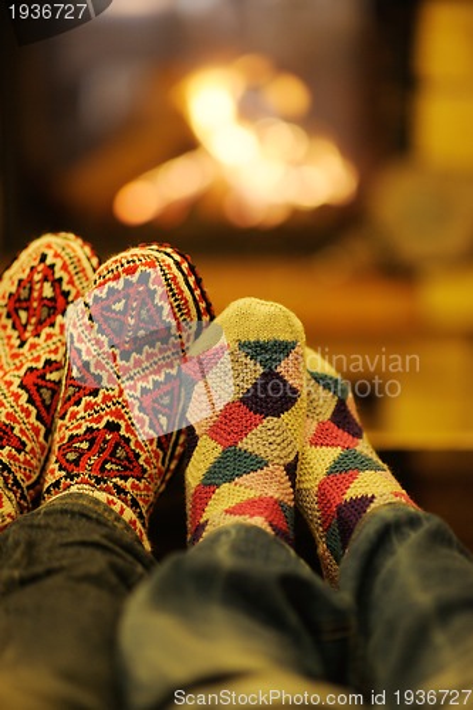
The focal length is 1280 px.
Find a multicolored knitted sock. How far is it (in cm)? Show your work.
Pixel: (128, 381)
Edge pixels: (102, 500), (156, 244)
Apparent span = √((156 - 102)² + (500 - 244)²) = 262 px
True span ≈ 22.0 cm
Depth = focal length × true span / apparent span = 1280 × 22.0 / 262 = 107.5 cm
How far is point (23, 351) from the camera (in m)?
1.133
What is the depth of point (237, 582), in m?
0.744
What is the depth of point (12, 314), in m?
1.156
